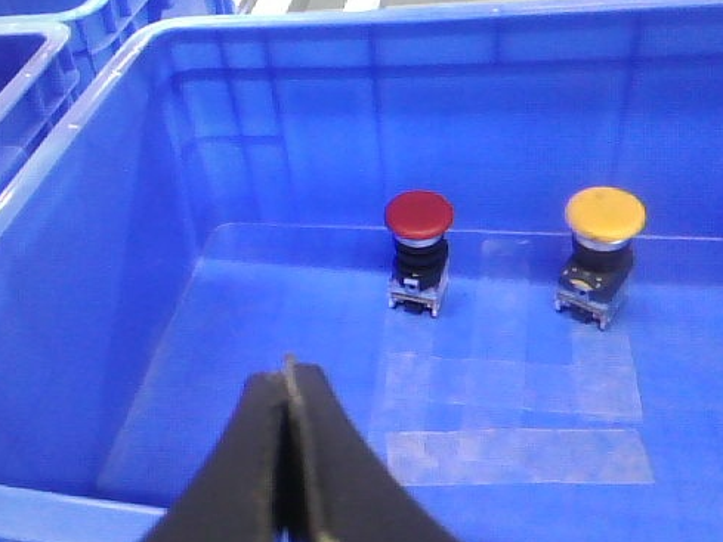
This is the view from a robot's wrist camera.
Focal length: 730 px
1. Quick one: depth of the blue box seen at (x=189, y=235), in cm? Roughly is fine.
around 51 cm
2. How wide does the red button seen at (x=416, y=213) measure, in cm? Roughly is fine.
around 4 cm
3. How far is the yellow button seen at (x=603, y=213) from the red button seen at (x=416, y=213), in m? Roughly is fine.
around 0.10 m
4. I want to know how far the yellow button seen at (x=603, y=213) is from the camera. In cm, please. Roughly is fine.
around 38 cm
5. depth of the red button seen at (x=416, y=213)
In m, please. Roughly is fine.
around 0.41 m
